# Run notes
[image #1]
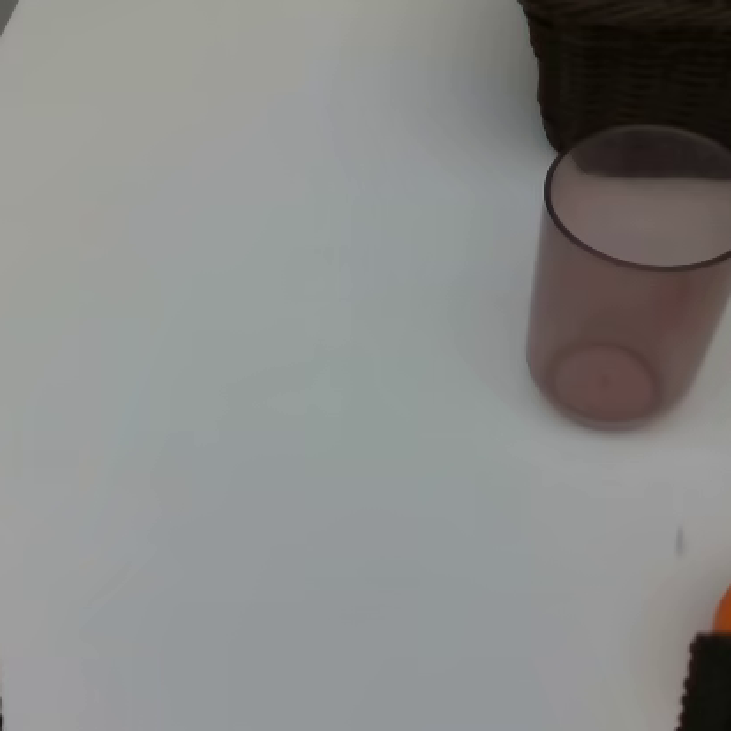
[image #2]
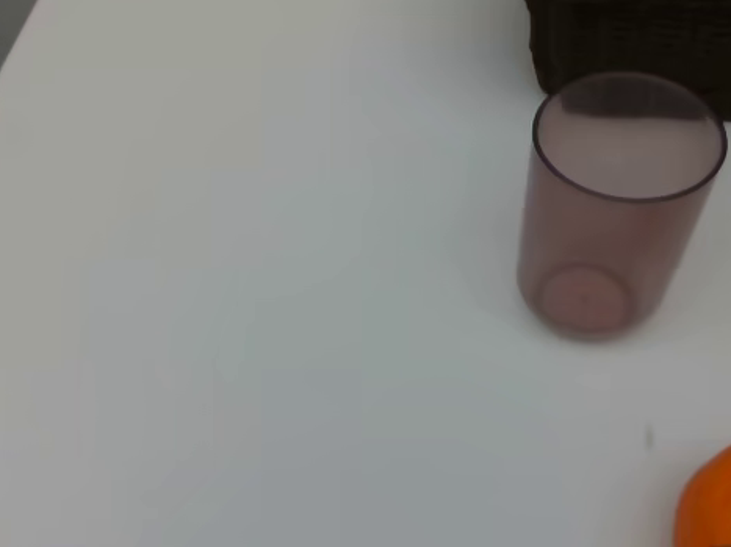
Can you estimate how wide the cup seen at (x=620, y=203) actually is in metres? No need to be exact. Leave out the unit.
0.07
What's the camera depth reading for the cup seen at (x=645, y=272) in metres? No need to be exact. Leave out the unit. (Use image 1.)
0.34
